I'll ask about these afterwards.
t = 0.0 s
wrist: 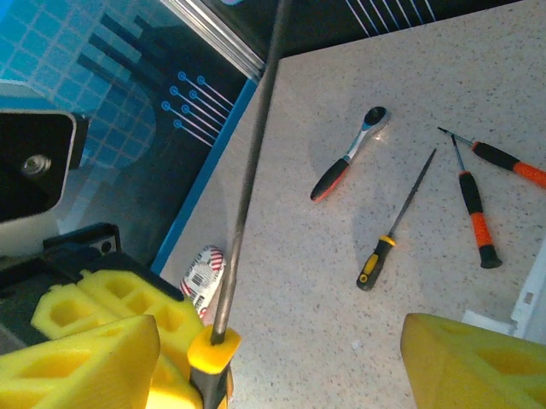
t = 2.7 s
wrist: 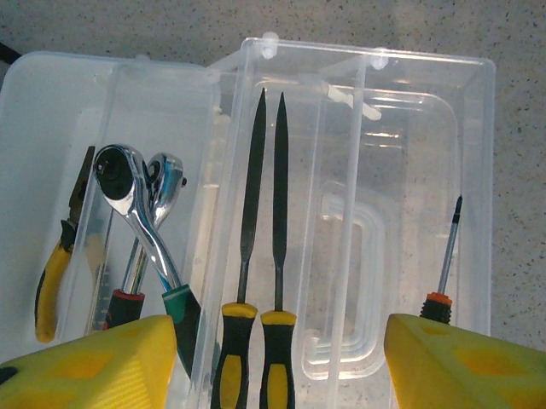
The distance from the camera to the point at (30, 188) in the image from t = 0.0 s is 12.2cm.
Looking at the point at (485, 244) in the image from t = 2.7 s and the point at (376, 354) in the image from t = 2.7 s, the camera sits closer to the point at (485, 244) in the image from t = 2.7 s.
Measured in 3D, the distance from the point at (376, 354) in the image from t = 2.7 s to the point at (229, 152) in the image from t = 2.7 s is 19.8cm.
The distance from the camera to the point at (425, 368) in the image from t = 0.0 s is 8.0cm.
